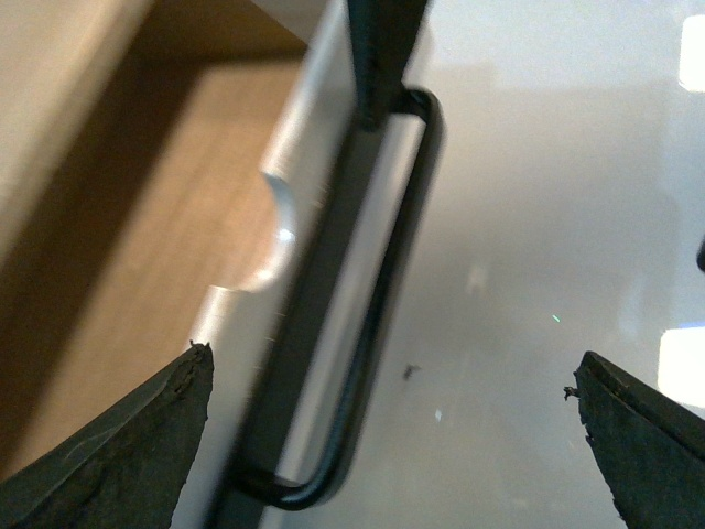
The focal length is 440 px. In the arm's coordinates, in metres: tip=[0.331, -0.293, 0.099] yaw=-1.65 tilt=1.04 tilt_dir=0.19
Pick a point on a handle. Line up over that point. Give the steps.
Handle: at (381, 320)
Spot straight below the gripper: (499, 442)
Offset right in the image ≈ -0.012 m
Offset up in the image ≈ 0.022 m
Image right, in the arm's axes = (cos(yaw), sin(yaw)) = (cos(-1.65), sin(-1.65)) = (-0.079, -0.997)
Image up, in the arm's axes = (-sin(yaw), cos(yaw)) = (0.997, -0.079)
Move = offset right × image right + offset up × image up = -0.012 × (-0.079, -0.997) + 0.022 × (0.997, -0.079) = (0.023, 0.010) m
Target = tip + move = (0.331, -0.293) + (0.023, 0.010) = (0.354, -0.283) m
Distance to move = √(0.023² + 0.010²) = 0.025 m
Already lined up (within 0.02 m)? 0.025 ≥ 0.02, so no
